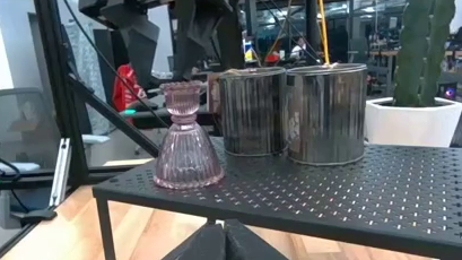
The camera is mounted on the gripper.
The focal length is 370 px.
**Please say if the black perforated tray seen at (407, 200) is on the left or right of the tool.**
right

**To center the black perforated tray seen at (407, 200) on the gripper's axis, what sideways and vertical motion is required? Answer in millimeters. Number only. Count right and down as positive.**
[146, 55]

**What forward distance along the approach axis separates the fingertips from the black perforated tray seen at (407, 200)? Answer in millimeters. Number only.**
143

